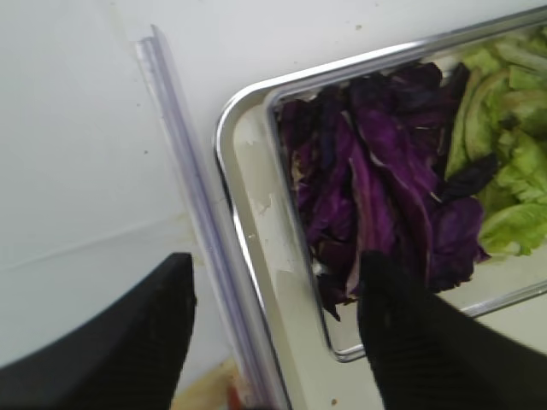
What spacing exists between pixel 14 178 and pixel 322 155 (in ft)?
0.512

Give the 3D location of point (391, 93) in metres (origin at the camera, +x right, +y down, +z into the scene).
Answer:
(0.059, -0.046, 0.210)

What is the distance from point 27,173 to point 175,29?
10.5 centimetres

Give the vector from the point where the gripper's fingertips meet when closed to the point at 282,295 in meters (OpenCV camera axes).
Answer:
(0.004, 0.037, 0.125)

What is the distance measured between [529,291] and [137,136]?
25.7 centimetres

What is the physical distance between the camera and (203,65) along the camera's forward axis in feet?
0.714

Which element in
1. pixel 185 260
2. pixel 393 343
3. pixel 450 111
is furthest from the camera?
pixel 450 111

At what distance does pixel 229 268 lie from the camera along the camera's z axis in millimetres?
239

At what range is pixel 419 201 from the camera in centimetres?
21.5

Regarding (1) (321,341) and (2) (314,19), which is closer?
(2) (314,19)

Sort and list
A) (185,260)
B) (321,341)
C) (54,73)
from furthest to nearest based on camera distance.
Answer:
(321,341)
(54,73)
(185,260)

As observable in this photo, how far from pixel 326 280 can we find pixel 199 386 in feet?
0.337

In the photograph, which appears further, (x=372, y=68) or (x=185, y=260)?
(x=372, y=68)

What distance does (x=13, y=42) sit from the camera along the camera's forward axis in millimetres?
203

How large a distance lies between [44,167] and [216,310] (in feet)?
0.394

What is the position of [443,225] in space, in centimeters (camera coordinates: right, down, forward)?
(8.9, 2.1, 22.1)

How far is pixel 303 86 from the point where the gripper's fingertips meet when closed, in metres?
0.096

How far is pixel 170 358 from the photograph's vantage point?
0.097 meters

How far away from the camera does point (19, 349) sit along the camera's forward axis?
230 millimetres

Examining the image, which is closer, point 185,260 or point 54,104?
point 185,260

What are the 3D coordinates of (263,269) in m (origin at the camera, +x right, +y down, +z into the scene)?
(-0.006, 0.048, 0.241)

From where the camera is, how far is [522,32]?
0.742 feet

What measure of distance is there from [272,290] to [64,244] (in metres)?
0.116

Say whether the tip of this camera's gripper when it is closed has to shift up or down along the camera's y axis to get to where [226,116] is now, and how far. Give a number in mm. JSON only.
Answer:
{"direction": "up", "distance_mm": 61}

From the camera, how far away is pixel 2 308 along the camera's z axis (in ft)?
0.738

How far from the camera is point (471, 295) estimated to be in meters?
0.264

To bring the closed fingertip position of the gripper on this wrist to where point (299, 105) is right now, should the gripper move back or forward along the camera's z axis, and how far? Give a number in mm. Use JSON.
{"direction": "forward", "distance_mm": 78}
